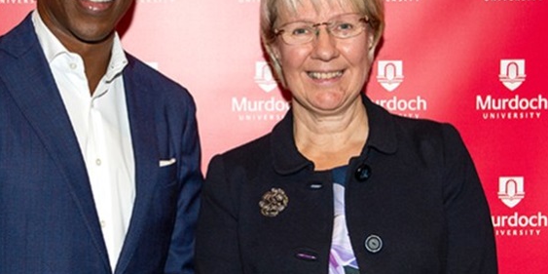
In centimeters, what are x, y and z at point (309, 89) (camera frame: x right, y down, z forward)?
(9, -12, 222)

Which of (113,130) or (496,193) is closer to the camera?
(113,130)

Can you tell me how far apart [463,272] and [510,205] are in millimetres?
1085

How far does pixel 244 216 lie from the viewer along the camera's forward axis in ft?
7.31

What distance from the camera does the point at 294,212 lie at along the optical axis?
2.18 metres

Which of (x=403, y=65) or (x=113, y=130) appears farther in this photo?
(x=403, y=65)

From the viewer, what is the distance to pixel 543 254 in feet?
10.5

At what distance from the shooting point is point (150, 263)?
2.28 m

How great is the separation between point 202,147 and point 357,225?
44.0 inches

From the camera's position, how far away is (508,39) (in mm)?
3138

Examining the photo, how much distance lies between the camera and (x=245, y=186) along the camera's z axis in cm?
226

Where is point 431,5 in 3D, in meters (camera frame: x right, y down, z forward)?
(0.55, -0.46, 3.12)

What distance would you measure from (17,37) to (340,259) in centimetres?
98

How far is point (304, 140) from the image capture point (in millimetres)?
2325

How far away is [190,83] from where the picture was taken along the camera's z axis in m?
3.11

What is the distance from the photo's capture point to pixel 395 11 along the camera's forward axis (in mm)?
3121

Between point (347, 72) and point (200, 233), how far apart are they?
0.56m

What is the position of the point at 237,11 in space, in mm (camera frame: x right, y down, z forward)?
(-126, -440, 3096)

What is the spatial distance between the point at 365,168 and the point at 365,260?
23 cm

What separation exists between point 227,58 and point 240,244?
1.05 m

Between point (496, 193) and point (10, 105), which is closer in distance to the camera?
point (10, 105)
